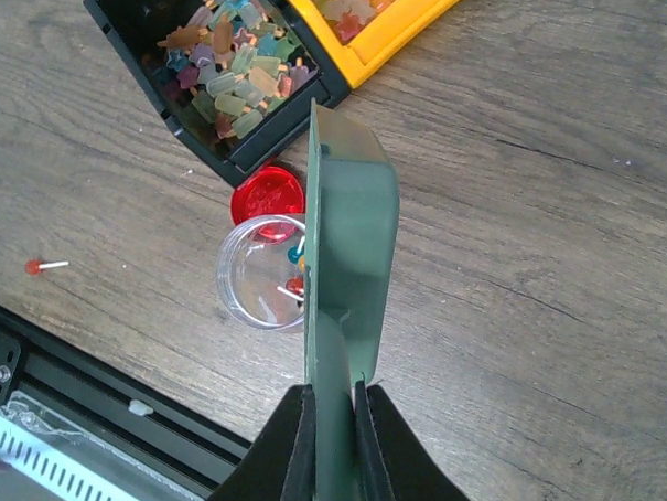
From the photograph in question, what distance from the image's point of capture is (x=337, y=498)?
0.071 metres

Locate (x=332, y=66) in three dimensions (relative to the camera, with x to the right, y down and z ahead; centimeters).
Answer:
(-0.1, -13.3, 31.1)

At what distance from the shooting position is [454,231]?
0.332 m

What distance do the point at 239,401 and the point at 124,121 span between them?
0.283 metres

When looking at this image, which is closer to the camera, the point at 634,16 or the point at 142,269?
the point at 634,16

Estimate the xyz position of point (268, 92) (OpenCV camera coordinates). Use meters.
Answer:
(-0.055, -0.134, 0.363)

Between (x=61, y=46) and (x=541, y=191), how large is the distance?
475 mm

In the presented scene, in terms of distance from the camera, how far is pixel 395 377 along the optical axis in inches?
13.21

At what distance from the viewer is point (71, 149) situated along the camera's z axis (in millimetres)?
421

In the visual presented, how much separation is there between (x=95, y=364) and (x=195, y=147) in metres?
0.238

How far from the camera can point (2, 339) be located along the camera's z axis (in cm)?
41.2

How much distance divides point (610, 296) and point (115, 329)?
413mm

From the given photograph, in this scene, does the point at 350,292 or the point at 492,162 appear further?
the point at 492,162

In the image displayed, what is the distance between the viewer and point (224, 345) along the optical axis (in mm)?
370

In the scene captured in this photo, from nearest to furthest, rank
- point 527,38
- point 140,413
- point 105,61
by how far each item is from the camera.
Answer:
point 527,38 < point 140,413 < point 105,61

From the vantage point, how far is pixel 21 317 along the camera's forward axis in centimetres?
42.5

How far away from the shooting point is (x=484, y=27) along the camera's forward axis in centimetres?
33.6

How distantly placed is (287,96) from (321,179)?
0.895ft

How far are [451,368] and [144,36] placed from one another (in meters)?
0.378

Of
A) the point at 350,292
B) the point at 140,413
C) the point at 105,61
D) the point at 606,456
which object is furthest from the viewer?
the point at 105,61

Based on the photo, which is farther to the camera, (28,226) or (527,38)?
(28,226)

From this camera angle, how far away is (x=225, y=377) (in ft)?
1.208

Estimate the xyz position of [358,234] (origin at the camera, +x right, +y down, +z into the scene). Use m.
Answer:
(0.007, -0.004, 0.113)
